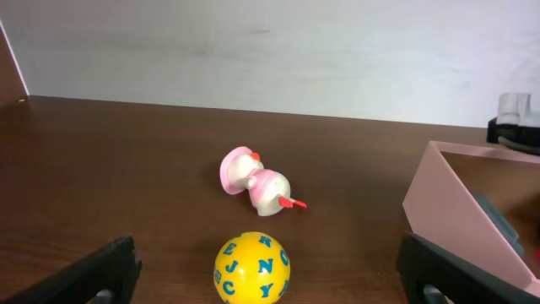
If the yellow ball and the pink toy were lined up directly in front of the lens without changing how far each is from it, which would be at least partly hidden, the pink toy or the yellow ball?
the pink toy
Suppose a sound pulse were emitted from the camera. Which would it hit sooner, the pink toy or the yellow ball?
the yellow ball
